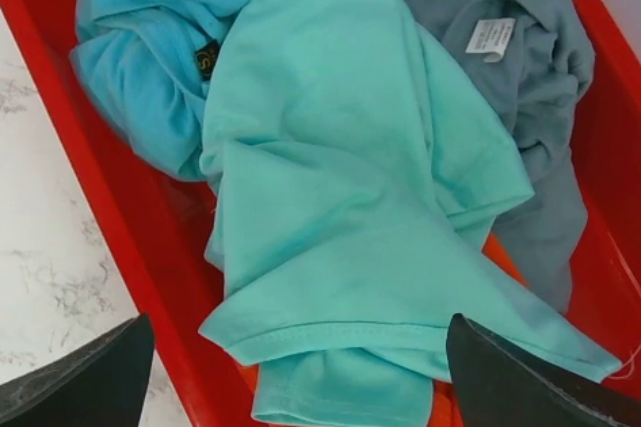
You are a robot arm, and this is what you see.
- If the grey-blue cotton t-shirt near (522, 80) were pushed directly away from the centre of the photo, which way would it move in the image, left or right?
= right
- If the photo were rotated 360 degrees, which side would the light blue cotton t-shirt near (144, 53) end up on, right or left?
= left
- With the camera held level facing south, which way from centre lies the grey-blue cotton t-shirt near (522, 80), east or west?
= west
